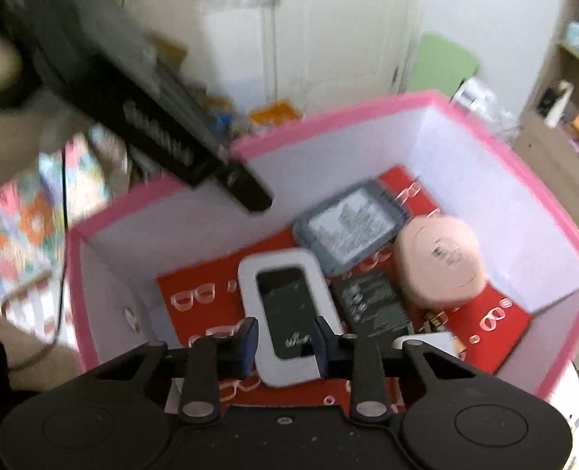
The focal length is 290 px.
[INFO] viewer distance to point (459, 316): 0.20 m.
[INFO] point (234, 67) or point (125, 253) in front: Point (125, 253).
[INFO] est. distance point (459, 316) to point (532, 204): 0.11 m.
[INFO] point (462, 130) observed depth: 0.19 m.
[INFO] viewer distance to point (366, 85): 1.38 m.
